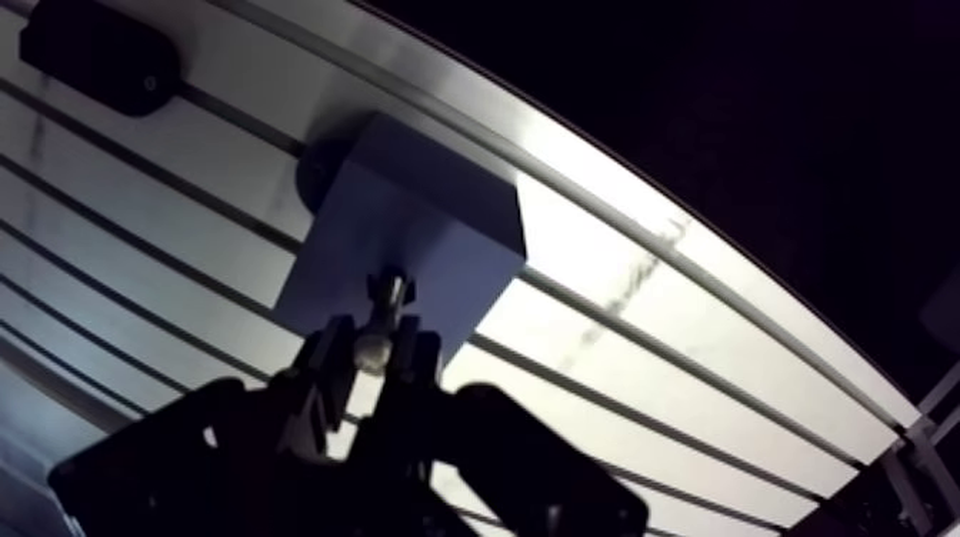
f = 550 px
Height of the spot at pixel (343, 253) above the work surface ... 7 cm.
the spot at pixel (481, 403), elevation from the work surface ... 15 cm.
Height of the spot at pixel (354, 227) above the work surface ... 7 cm.
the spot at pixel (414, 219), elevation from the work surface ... 7 cm.
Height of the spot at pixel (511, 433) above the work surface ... 16 cm.
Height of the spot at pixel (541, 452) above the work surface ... 17 cm.
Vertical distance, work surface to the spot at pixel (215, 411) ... 16 cm.
